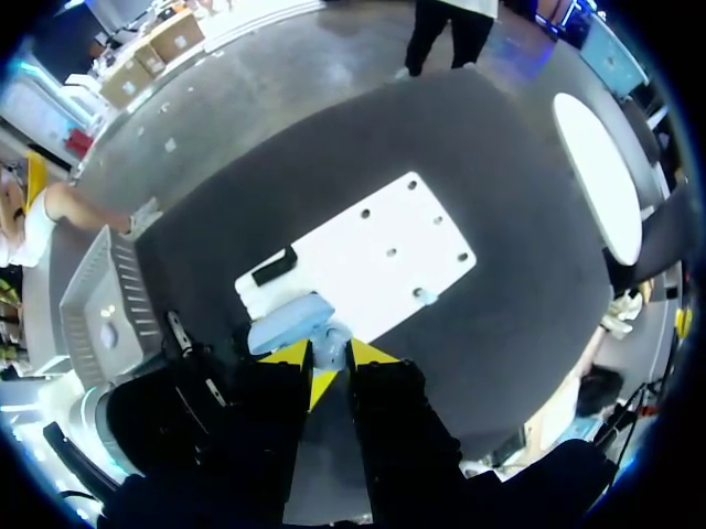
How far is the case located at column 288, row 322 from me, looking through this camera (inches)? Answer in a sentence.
The distance between the camera and the case located at column 288, row 322 comes out to 4.1 inches.
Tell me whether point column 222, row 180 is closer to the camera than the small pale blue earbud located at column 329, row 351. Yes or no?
No
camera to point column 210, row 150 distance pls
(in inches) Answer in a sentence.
Along the camera's viewing axis, point column 210, row 150 is 46.7 inches out.
